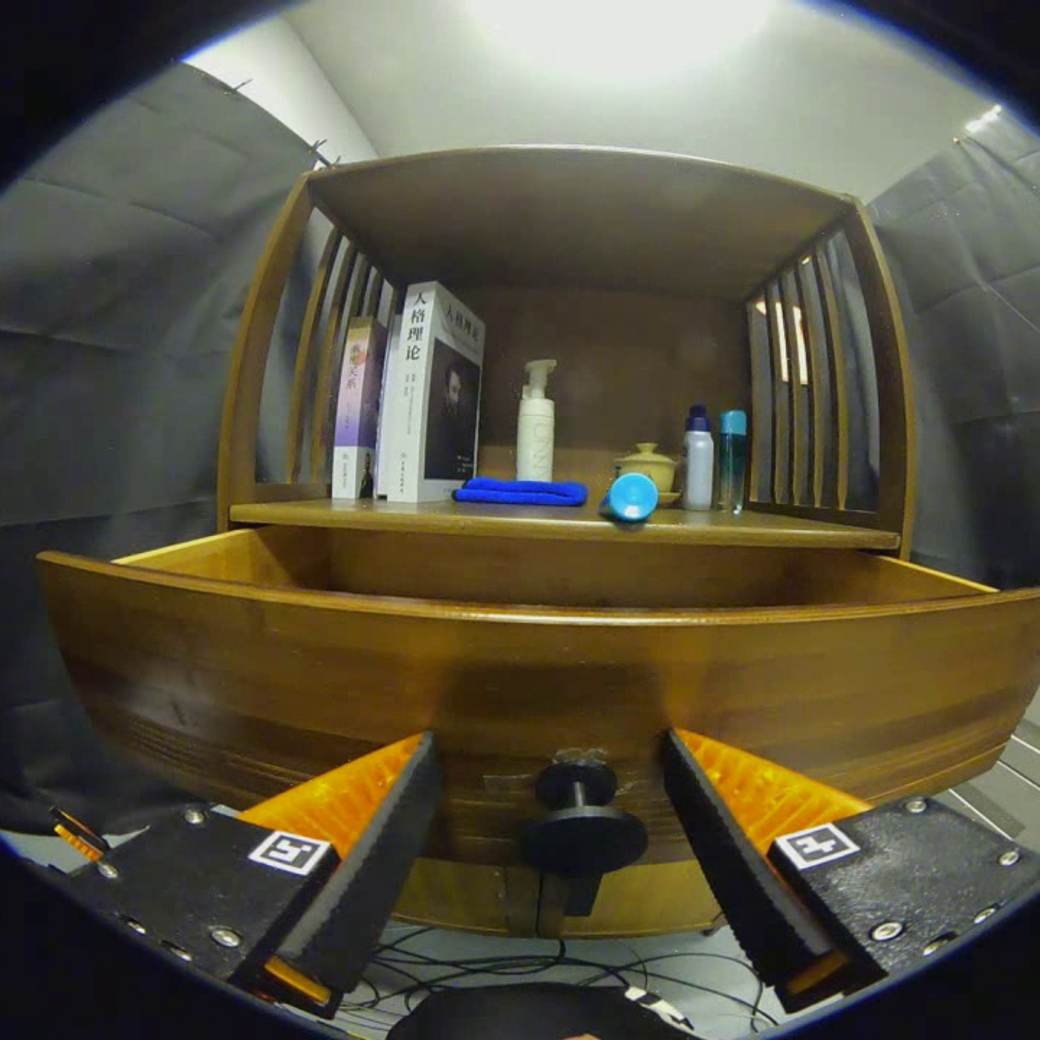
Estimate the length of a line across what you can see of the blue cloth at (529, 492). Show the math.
True size ≈ 14.2 cm
Endpoints: (457, 489), (587, 495)
Size in pixels = √((587 − 457)² + (495 − 489)²) = 130 px
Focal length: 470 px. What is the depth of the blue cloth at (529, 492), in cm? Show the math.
Distance from the camera = focal length × true size / size in pixels = 470 × 14.2 / 130 = 51.3 cm
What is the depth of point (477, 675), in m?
0.137
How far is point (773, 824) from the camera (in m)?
0.080
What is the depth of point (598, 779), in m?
0.133
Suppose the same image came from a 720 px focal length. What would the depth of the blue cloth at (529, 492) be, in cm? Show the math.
Distance from the camera = focal length × true size / size in pixels = 720 × 14.2 / 130 = 78.6 cm
